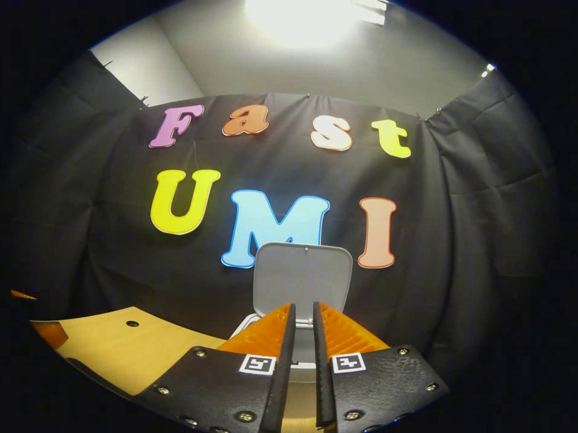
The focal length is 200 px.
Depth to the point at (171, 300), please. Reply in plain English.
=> From the viewpoint of this photo, the point at (171, 300) is 22.1 inches away.
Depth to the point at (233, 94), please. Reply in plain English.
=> From the viewpoint of this photo, the point at (233, 94) is 31.6 inches away.
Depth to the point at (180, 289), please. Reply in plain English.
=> From the viewpoint of this photo, the point at (180, 289) is 22.4 inches away.
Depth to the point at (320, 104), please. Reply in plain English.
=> From the viewpoint of this photo, the point at (320, 104) is 31.9 inches away.
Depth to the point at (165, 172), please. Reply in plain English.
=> From the viewpoint of this photo, the point at (165, 172) is 25.9 inches away.
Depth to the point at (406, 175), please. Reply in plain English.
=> From the viewpoint of this photo, the point at (406, 175) is 27.4 inches away.
